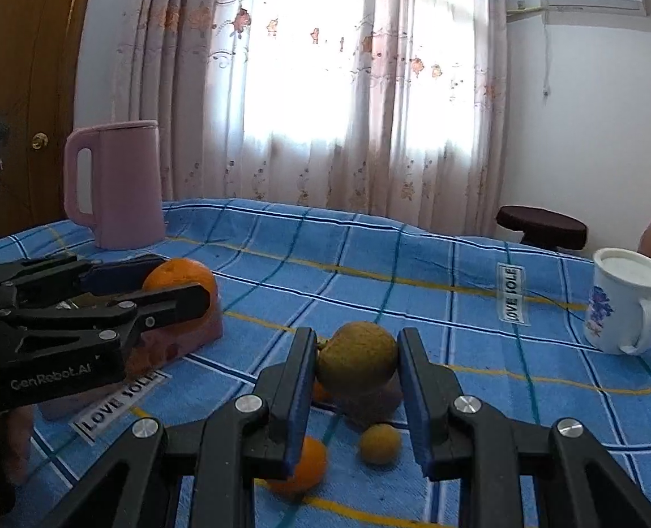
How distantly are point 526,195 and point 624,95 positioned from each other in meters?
1.087

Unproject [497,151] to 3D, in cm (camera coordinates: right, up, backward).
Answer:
(118.9, 78.0, -212.2)

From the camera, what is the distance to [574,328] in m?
0.333

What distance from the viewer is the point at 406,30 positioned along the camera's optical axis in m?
1.408

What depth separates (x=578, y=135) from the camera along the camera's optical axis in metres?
1.796

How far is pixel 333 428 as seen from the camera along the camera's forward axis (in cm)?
22.1

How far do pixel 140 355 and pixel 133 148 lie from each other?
394 millimetres

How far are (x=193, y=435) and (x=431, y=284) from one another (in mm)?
393

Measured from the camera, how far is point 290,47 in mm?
1181

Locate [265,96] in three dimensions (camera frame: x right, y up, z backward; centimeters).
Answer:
(-24.0, 63.4, -120.4)

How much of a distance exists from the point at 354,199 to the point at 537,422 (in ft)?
4.655

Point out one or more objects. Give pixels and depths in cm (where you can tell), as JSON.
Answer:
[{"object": "small orange", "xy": [306, 467]}, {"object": "purple fruit", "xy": [373, 406], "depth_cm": 21.0}, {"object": "small yellow fruit", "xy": [380, 444], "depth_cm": 18.8}, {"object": "brownish-green round fruit", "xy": [357, 355], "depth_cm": 10.9}]

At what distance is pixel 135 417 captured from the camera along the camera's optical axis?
0.207 metres

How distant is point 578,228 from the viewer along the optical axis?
159.7 centimetres

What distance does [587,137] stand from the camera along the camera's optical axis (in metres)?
1.743

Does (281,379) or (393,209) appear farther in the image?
(393,209)

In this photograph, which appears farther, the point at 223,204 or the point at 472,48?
the point at 472,48

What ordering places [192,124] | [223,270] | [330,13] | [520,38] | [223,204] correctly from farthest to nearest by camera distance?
[520,38] > [330,13] > [192,124] > [223,204] > [223,270]
